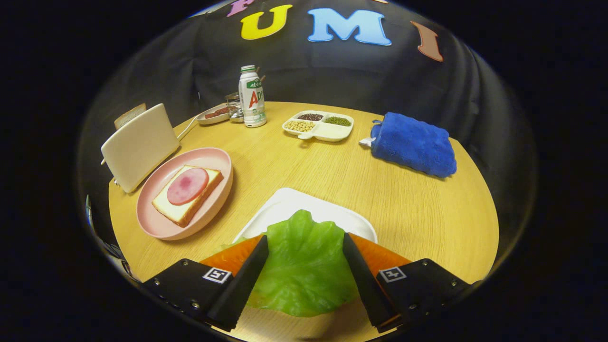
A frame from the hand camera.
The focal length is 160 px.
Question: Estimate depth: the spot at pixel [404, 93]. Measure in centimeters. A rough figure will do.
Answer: roughly 45 cm

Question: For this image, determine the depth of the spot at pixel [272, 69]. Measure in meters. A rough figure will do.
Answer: roughly 0.68 m

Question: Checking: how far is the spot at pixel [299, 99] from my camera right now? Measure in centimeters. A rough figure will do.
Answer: roughly 70 cm

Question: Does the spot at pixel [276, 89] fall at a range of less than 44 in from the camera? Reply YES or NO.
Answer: YES

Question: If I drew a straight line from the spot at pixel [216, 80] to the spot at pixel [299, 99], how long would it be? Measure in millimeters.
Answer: roughly 776 mm

